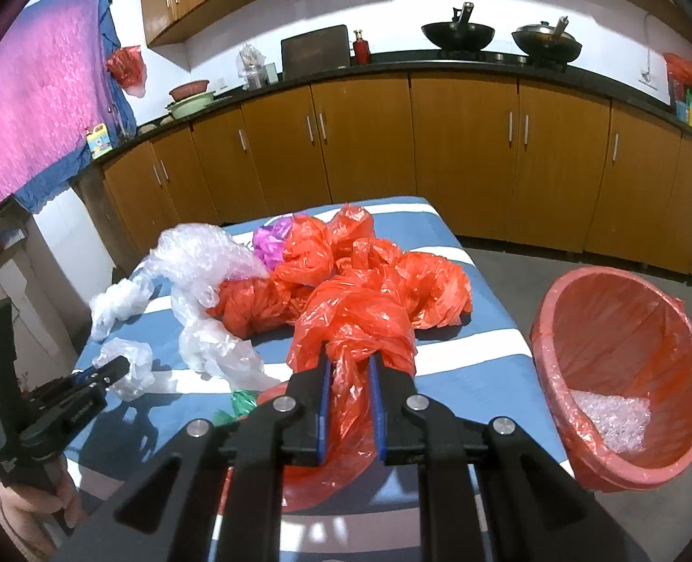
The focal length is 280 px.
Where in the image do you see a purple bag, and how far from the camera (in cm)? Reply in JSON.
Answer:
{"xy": [271, 240], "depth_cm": 29.7}

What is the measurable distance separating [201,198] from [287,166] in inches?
22.69

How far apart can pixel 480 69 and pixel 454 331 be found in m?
0.91

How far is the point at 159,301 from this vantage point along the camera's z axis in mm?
341

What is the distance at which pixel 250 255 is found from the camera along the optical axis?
0.704ft

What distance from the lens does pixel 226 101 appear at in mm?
1032

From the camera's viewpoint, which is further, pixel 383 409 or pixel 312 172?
pixel 312 172

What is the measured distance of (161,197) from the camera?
1.14 metres

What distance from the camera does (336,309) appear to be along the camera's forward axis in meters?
0.12

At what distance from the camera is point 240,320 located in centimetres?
23.4

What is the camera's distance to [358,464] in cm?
10.1

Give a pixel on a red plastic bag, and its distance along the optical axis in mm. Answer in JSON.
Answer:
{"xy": [357, 321], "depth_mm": 115}

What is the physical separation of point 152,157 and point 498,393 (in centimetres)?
151.0

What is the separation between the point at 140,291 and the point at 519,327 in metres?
0.98

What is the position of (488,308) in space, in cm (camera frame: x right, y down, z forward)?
(13.5, 2.6, 24.3)

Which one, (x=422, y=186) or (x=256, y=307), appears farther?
(x=422, y=186)

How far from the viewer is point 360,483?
149mm

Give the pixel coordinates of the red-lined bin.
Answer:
(629,376)

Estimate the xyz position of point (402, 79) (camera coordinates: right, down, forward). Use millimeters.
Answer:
(192, -693, 781)

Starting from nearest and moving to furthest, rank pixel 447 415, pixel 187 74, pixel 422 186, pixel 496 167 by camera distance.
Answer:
pixel 447 415
pixel 496 167
pixel 422 186
pixel 187 74
